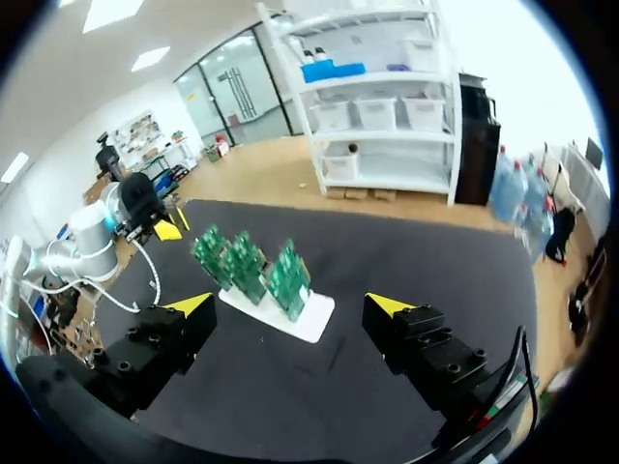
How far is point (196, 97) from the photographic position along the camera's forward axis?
11.278 feet

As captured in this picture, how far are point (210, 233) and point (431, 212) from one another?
1.53 m

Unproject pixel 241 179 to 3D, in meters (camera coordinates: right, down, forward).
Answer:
(-0.743, -0.619, 2.620)

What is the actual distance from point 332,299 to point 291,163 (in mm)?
2385

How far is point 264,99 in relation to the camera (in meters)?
3.08

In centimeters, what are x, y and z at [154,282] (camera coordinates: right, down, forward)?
(-41.3, 16.6, 47.0)

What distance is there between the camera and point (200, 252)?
0.30 meters

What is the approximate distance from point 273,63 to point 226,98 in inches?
50.67

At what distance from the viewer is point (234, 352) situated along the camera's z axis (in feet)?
0.95

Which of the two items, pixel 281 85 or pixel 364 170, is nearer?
pixel 364 170

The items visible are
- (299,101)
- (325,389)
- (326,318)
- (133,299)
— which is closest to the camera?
(325,389)

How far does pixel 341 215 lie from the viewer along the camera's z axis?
18.37 inches

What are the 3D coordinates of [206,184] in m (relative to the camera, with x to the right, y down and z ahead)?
(-1.407, -0.645, 2.924)

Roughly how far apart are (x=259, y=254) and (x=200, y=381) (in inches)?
10.31

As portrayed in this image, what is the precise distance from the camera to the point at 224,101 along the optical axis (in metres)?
3.37

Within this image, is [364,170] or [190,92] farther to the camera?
[190,92]

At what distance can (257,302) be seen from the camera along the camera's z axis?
0.31 m

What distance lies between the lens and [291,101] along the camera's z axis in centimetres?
293.0

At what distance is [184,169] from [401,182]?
12.768 ft

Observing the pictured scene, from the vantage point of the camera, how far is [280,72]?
2.60 meters

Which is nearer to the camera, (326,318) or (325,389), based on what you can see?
(325,389)

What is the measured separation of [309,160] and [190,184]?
86.10 inches

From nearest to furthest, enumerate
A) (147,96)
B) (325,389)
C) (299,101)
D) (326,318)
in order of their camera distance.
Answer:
(325,389)
(326,318)
(299,101)
(147,96)
